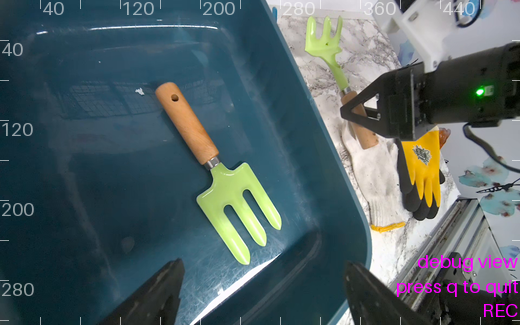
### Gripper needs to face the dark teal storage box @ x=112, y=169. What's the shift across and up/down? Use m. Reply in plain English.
That's 0.140 metres left and 0.009 metres up.

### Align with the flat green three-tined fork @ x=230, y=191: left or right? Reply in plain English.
Pretty sure it's left.

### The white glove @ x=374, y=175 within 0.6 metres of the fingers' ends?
Yes

